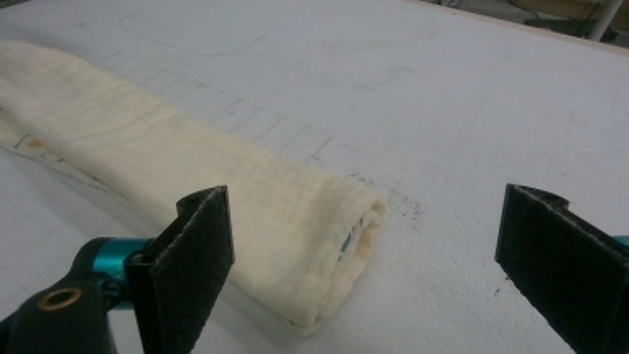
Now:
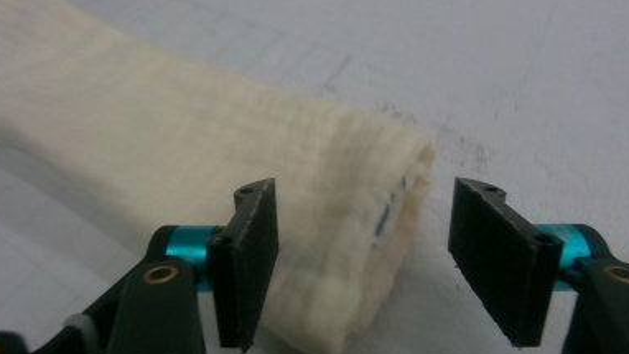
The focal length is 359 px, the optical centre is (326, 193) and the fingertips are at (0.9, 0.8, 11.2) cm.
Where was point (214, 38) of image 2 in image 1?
[232, 117]
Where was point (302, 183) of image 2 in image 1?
[296, 220]
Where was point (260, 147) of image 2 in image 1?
[269, 195]
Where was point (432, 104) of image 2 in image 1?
[386, 173]
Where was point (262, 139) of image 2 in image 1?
[271, 190]
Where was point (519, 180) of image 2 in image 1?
[442, 227]
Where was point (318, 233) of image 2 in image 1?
[303, 253]
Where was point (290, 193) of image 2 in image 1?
[288, 226]
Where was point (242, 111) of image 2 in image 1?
[258, 170]
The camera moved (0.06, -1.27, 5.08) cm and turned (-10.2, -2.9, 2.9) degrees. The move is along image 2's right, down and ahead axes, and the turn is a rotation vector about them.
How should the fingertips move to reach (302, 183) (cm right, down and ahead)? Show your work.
In image 1: (296, 220)
Lens distortion: small
With the camera's turn undone = (296, 220) rotated by (10.2, 2.9, -2.9) degrees = (314, 157)
Shift in y = 157 − 183 = -26 px
Pixels from centre = 157 − 193 = -36 px
Depth = (focal length × move down − pixels from centre × move ahead) / shift = (359 × (-1.27) − (-36) × 5.08) / (-26) = (-455.93 − (-182.88)) / (-26) = -273.05 / (-26) = 10.5 cm
Right of the camera = (x − centre x) × depth / focal length = (302 − 326) × 10.5 / 359 = -0.7 cm
Down from the camera = (y − centre y) × depth / focal length = (183 − 193) × 10.5 / 359 = -0.3 cm
Offset = (right, down, depth) − fingertips = (-0.7, -0.3, 10.5) − (0.9, 0.8, 11.2) = (-1.6, -1.1, -0.7) cm
Is that point where the fingertips would close? maybe
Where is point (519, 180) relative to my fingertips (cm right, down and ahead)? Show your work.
In image 1: (442, 227)
Lens distortion: small
With the camera's turn undone = (442, 227) rotated by (10.2, 2.9, -2.9) degrees = (462, 156)
Shift in x = 462 − 519 = -57 px
Pixels from centre = 462 − 326 = 136 px
Depth = (focal length × move right − pixels from centre × move ahead) / shift = (359 × 0.06 − 136 × 5.08) / (-57) = (21.54 − 690.88) / (-57) = -669.34 / (-57) = 11.7 cm
Right of the camera = (x − centre x) × depth / focal length = (519 − 326) × 11.7 / 359 = 6.3 cm
Down from the camera = (y − centre y) × depth / focal length = (180 − 193) × 11.7 / 359 = -0.4 cm
Offset = (right, down, depth) − fingertips = (6.3, -0.4, 11.7) − (0.9, 0.8, 11.2) = (5.4, -1.2, 0.5) cm
Is that point where the fingertips would close? no
